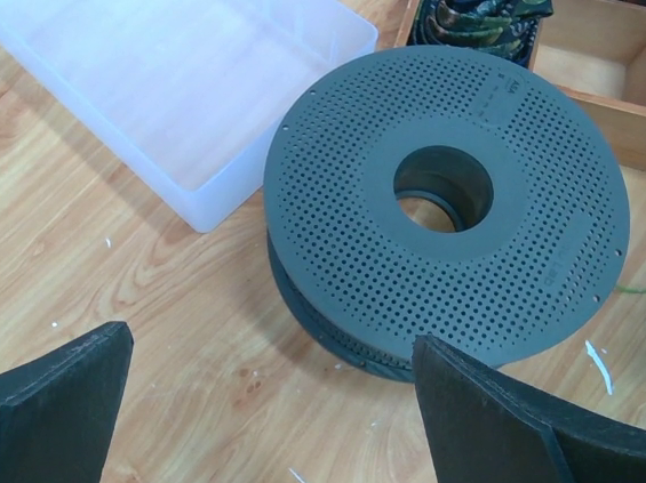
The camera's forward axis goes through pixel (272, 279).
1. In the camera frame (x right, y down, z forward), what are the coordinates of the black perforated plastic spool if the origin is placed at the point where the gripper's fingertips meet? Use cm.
(11.6, -1.5, 10.3)
